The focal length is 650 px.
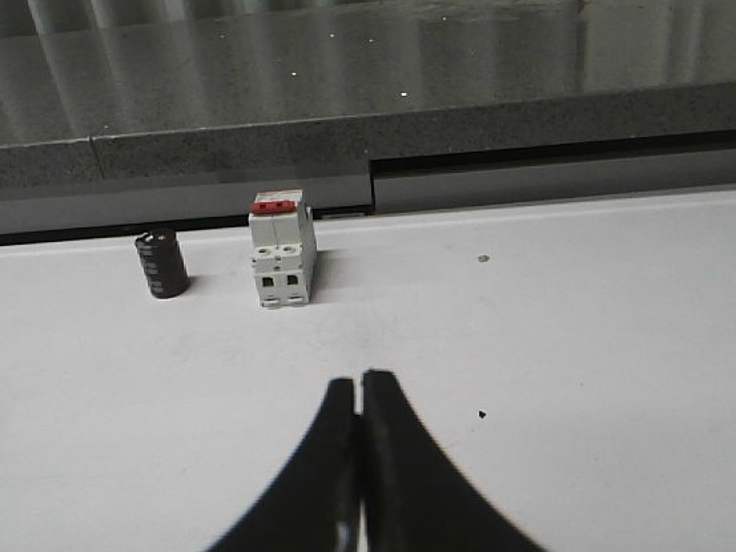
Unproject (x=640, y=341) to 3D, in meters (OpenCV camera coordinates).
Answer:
(0.164, 0.039, 0.403)

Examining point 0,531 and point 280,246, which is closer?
point 0,531

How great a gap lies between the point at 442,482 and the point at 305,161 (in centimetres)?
47.6

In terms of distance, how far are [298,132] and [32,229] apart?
0.28m

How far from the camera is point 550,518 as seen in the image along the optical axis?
30.3cm

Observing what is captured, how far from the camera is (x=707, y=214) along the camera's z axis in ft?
1.72

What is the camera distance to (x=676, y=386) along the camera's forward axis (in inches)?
14.44

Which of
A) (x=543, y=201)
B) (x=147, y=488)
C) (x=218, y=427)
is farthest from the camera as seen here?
(x=543, y=201)

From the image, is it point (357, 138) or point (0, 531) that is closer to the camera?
point (0, 531)

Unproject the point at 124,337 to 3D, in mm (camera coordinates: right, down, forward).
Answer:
(-170, 42, 458)

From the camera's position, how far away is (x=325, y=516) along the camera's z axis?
0.240 feet

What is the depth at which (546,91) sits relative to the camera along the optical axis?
0.52 meters

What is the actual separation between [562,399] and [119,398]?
261 mm

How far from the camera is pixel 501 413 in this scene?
1.186 ft

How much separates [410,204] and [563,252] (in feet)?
0.47

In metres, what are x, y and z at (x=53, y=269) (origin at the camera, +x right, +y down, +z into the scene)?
(-0.266, -0.006, 0.554)

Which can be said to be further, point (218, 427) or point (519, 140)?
point (519, 140)

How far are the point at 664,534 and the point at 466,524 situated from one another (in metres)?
0.26

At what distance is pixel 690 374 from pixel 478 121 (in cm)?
24.4

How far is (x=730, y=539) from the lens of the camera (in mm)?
286

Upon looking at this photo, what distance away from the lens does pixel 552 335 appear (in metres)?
0.41

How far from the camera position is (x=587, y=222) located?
0.53m

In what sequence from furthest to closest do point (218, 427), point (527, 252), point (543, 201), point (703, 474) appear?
1. point (543, 201)
2. point (527, 252)
3. point (218, 427)
4. point (703, 474)
